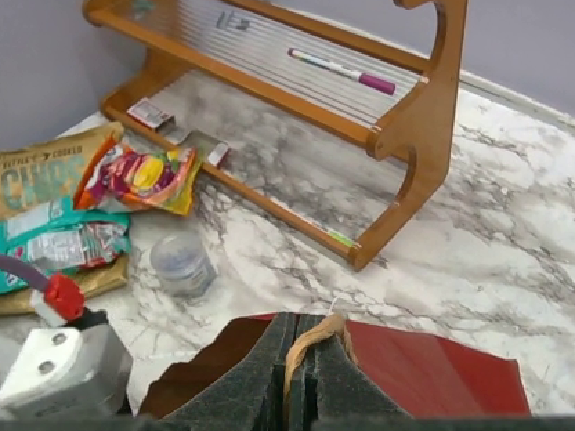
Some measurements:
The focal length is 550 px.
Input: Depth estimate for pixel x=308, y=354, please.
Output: About 10.8 centimeters.
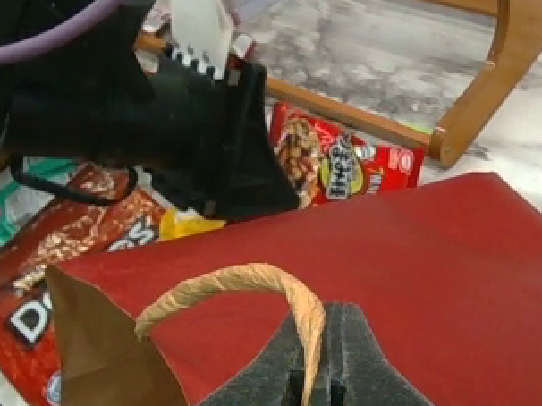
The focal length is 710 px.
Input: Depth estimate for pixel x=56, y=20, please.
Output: About 33.0 centimeters.
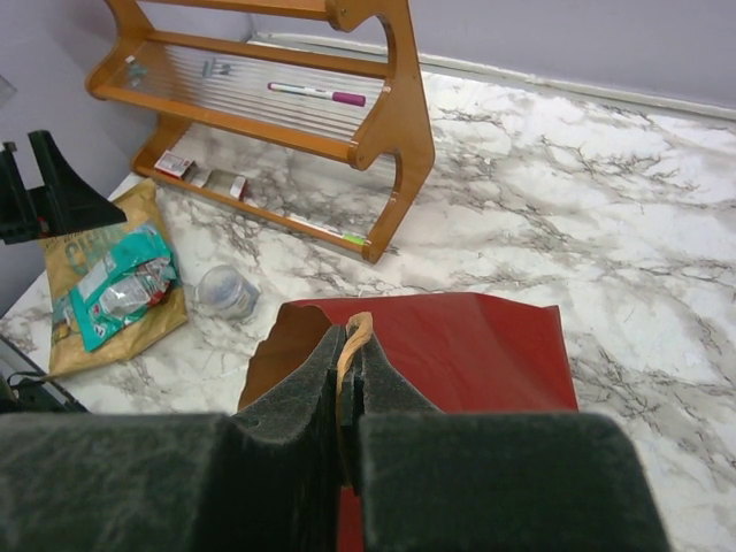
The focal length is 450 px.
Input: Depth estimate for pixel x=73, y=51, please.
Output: About 69.5 centimeters.
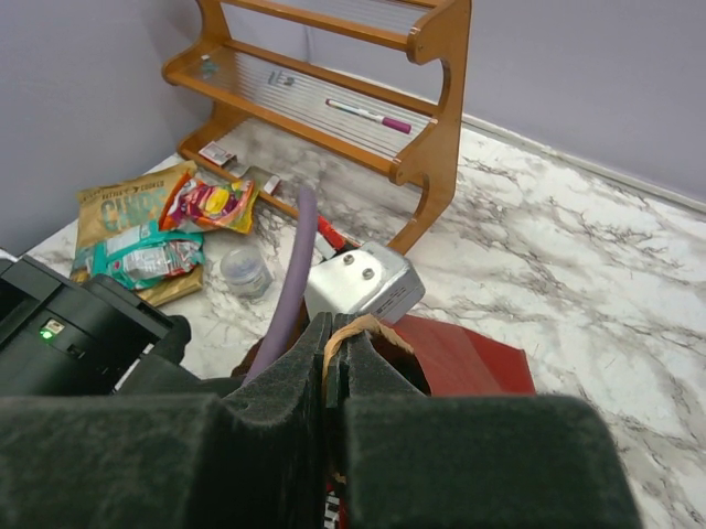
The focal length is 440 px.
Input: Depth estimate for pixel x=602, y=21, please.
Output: About 57.8 centimeters.
